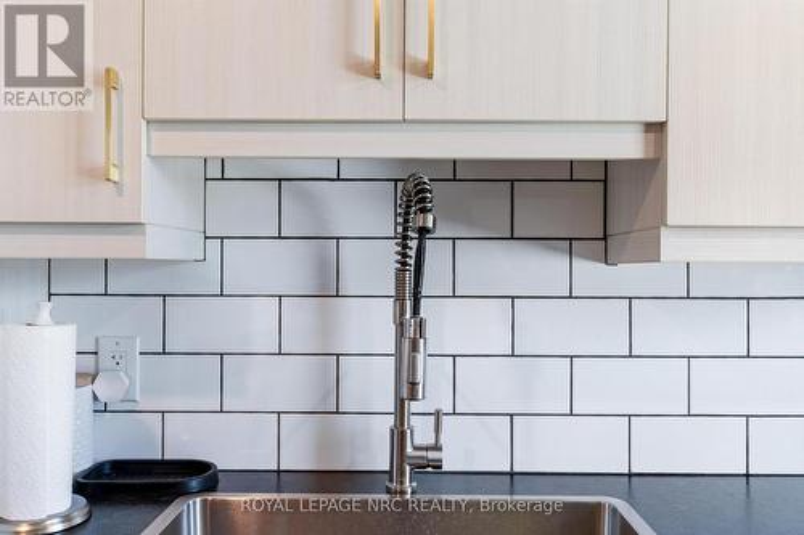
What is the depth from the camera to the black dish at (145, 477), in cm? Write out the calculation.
Edge pixels: (74, 477), (218, 475)
Actual span across the line of sight ~ 23.4 cm
Apparent span = sqrt((218 - 74)**2 + (477 - 475)**2) = 144 px
Focal length ~ 720 px
Distance = focal length * actual span / apparent span = 720 * 23.4 / 144 = 117.0 cm
